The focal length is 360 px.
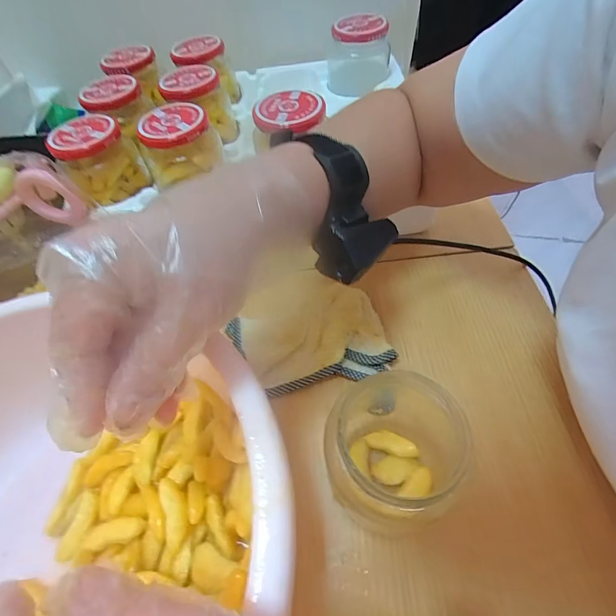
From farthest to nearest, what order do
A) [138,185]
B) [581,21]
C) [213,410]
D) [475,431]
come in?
1. [138,185]
2. [475,431]
3. [213,410]
4. [581,21]

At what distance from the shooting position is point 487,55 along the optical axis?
0.741ft

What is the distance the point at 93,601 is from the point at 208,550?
0.135m

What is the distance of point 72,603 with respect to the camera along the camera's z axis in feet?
0.401

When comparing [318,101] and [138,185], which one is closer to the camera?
[318,101]

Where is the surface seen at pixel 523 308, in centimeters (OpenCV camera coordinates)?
(21.2, 0.0, 35.6)

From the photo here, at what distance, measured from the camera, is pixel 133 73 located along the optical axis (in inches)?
18.17

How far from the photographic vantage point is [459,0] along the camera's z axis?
61.5 centimetres

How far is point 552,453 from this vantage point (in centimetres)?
29.1

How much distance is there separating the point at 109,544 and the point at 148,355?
0.182 m

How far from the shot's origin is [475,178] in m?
0.296

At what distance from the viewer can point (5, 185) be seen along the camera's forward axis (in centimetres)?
36.0

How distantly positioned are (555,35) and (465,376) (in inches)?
9.59

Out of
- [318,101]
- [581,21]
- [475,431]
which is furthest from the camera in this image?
[318,101]

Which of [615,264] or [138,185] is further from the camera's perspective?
[138,185]

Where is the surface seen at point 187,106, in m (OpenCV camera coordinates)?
(-0.126, -0.210, 0.369)

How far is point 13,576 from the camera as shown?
0.834 ft

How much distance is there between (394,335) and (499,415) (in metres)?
0.108

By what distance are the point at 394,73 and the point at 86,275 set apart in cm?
52.8

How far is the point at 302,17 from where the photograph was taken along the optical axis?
58.7cm

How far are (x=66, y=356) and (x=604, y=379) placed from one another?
297 millimetres

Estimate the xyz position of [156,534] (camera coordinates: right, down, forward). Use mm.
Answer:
(-103, 155, 244)

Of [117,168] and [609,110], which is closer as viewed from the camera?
[609,110]
